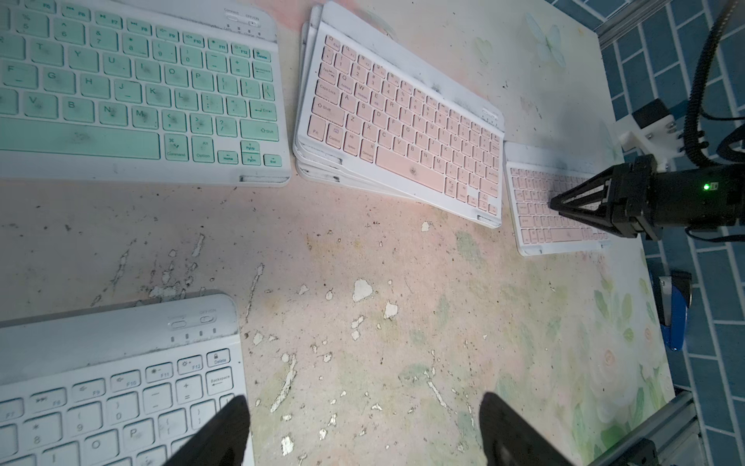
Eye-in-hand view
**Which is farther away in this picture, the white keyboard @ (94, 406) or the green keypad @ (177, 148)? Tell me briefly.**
The green keypad is the more distant one.

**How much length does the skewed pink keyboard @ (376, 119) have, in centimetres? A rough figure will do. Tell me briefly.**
About 23 centimetres, I think.

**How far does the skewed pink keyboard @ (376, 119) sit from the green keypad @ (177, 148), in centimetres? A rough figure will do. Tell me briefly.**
Somewhere around 16 centimetres.

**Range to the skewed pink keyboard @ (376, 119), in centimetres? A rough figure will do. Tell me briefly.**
It's 25 centimetres away.

